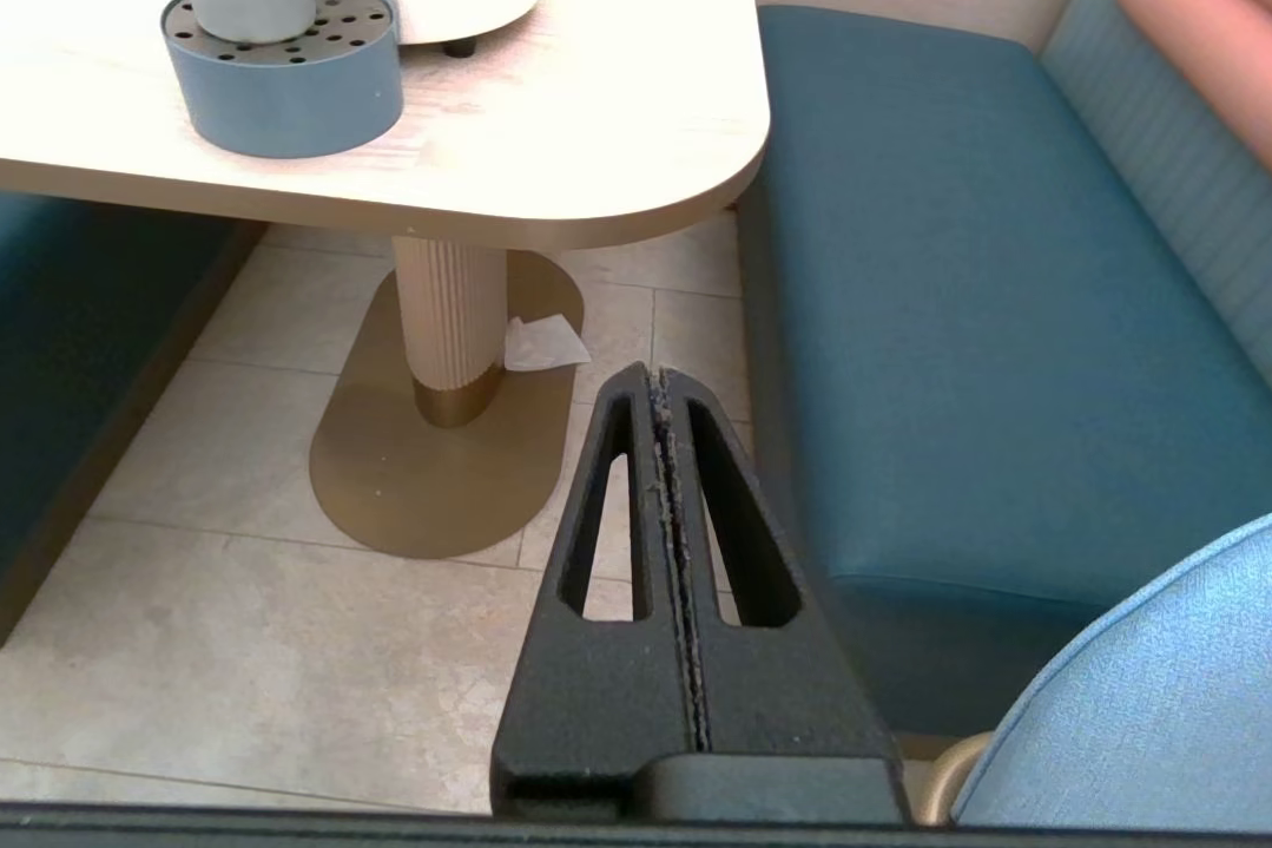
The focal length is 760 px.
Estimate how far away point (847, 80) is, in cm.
114.7
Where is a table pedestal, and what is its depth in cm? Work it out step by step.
Pixel: (435, 457)
Endpoints: (338, 383), (567, 421)
Size in the image = sqrt((567 - 338)^2 + (421 - 383)^2) = 232 px
Real size ≈ 38.1 cm
Distance from the camera = focal length * real size / size in the image = 760 * 38.1 / 232 = 124.8 cm
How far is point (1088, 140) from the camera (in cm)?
106.5
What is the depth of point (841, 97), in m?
1.106
